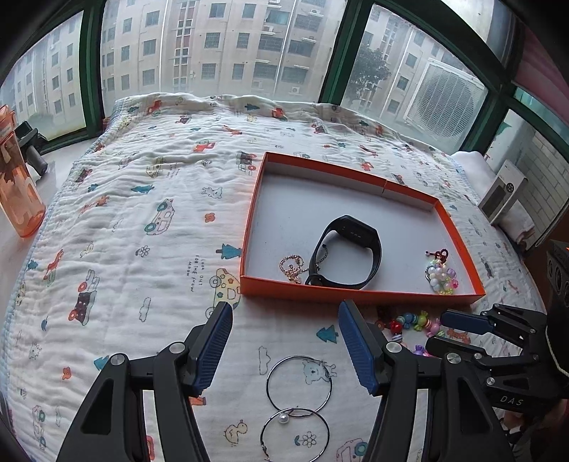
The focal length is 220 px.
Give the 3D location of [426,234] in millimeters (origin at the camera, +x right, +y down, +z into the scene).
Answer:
(214, -19, 281)

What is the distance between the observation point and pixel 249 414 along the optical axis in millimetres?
118

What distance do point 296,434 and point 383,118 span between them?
69.8 centimetres

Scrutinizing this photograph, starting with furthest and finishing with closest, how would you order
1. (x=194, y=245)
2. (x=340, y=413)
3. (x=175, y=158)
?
1. (x=175, y=158)
2. (x=194, y=245)
3. (x=340, y=413)

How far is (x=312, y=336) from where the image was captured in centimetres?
16.5

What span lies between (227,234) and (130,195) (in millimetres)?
146

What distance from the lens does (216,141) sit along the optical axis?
0.32 meters

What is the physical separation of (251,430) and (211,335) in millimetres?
91

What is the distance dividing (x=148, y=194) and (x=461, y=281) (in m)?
0.44

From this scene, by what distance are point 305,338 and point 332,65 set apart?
54.5 centimetres

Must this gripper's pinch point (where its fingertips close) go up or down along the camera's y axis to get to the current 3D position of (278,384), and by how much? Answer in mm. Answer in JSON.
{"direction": "down", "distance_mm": 65}

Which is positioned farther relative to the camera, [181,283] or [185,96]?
[185,96]

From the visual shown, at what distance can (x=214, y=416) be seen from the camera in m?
0.11

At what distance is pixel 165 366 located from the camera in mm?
64

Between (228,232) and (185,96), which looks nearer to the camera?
(228,232)

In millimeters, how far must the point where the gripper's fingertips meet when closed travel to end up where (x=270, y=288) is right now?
35

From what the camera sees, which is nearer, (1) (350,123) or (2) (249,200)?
(2) (249,200)

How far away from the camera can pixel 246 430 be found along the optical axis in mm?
109

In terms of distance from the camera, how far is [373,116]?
502 millimetres

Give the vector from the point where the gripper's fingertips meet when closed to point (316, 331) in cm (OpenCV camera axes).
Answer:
(2.6, 3.4, 3.7)

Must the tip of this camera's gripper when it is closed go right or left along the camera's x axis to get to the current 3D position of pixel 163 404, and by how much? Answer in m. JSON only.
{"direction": "left", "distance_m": 0.037}

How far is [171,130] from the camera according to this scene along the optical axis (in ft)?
1.05

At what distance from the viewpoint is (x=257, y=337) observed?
15.7cm

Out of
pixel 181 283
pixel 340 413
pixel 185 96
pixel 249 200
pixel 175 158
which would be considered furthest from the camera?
pixel 185 96

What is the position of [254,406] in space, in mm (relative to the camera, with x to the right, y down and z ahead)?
(-22, 111, 122)

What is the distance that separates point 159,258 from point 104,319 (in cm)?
8.0

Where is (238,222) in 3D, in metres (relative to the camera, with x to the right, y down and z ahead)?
(-0.049, -0.026, 0.225)
